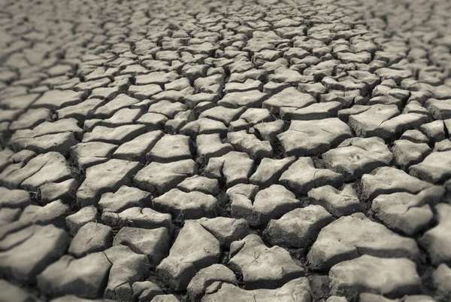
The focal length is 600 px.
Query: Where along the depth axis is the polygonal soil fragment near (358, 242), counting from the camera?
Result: The polygonal soil fragment near (358, 242) sits about 1196 mm away.
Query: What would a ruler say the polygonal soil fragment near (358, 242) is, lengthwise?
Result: Looks like 200 mm.
